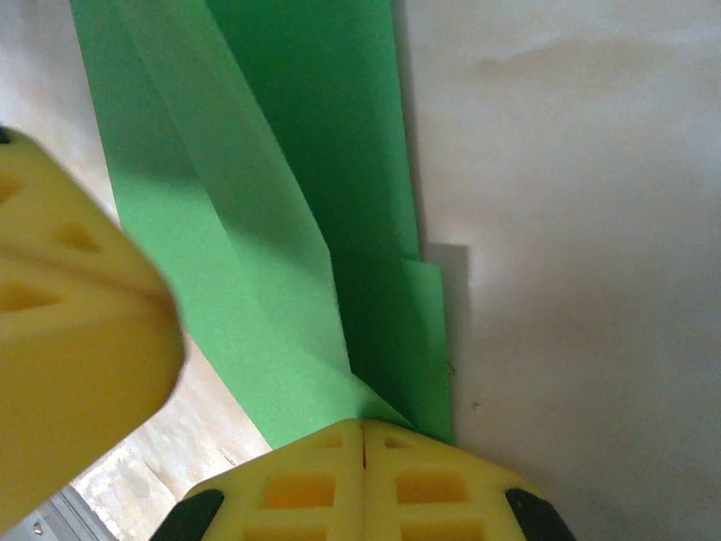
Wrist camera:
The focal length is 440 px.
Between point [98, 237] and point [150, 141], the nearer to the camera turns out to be point [98, 237].
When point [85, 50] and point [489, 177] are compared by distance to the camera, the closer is point [489, 177].
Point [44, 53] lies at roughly five inches from the camera.
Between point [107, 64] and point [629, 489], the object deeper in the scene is point [107, 64].
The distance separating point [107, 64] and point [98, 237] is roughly three inches.
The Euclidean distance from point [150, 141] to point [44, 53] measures two inches.
